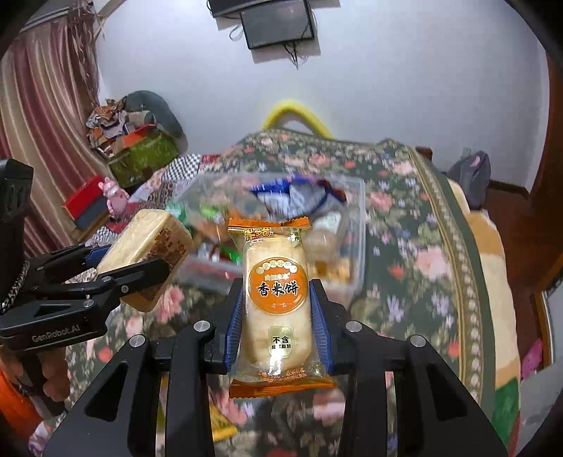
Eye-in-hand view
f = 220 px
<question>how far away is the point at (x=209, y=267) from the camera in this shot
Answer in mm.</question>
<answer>approx. 205 mm</answer>
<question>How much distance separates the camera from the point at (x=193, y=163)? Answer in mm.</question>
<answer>approx. 918 mm</answer>
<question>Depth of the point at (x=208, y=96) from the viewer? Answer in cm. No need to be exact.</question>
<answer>approx. 126 cm</answer>
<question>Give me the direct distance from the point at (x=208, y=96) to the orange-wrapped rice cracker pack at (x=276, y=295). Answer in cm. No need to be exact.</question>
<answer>approx. 160 cm</answer>
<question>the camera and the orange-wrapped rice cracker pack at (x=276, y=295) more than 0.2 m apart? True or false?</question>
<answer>false</answer>
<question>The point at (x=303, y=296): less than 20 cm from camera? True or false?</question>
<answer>true</answer>
